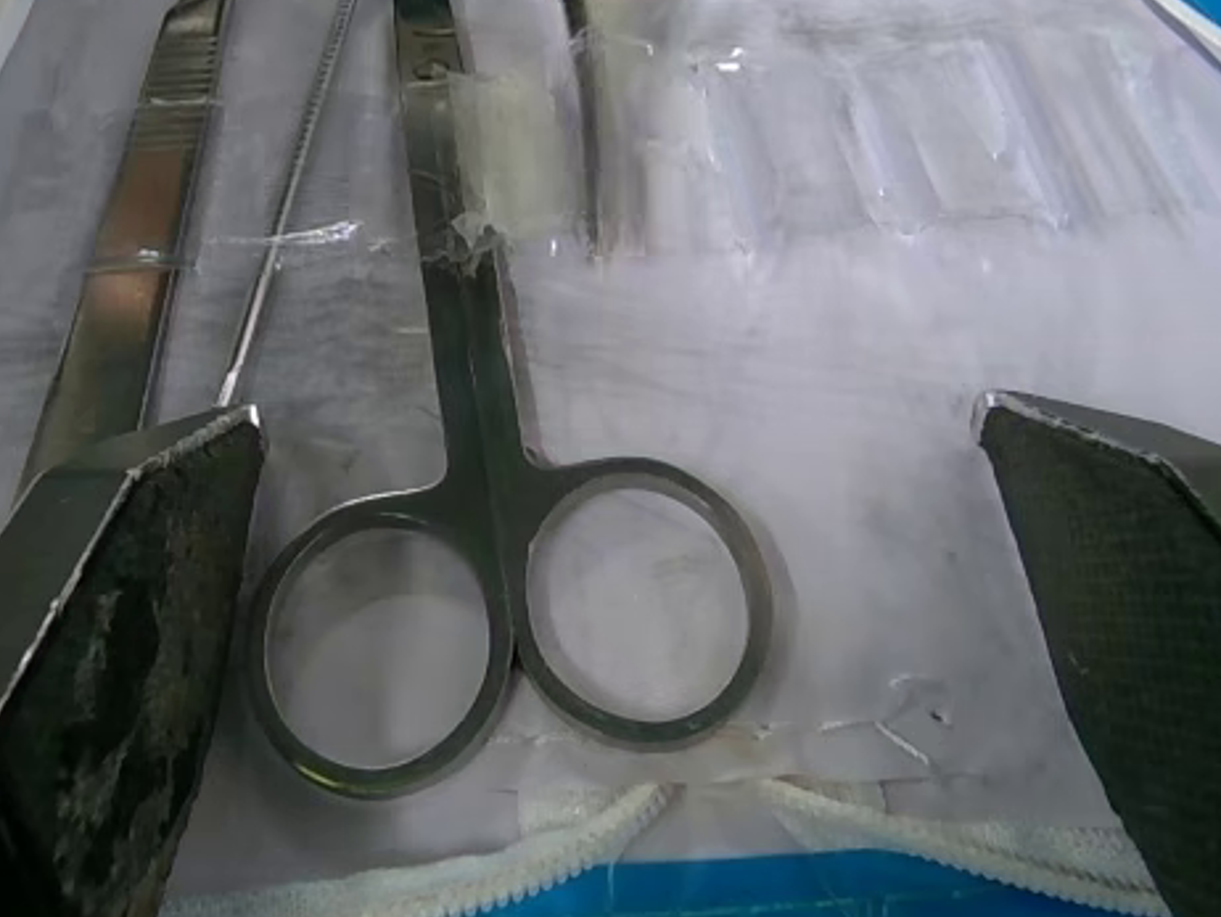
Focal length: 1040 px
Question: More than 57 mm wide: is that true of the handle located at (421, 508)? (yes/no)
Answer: No.

